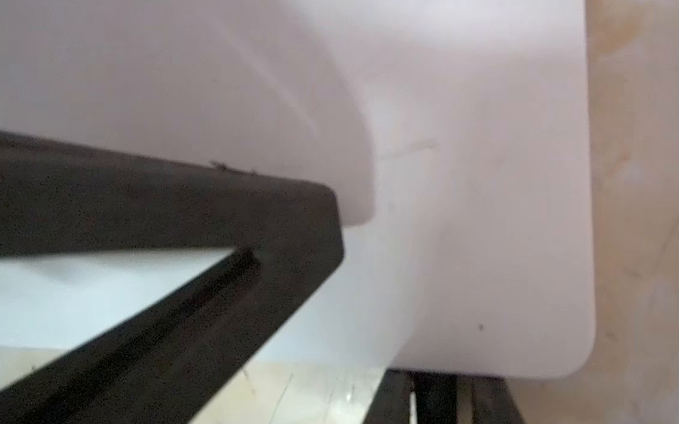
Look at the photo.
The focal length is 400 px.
how far away is the spot at (128, 292) from the camera in this shot
Roughly is fine. 0.12 m
Is the white laptop at (292, 0) less than 0.038 m away from where the picture was taken? Reply YES or NO. NO
Please report the distance between the lens and the spot at (331, 360). Roughly is fine. 0.10 m
Find the distance between the spot at (416, 335) and the camera. Roughly is fine. 0.09 m
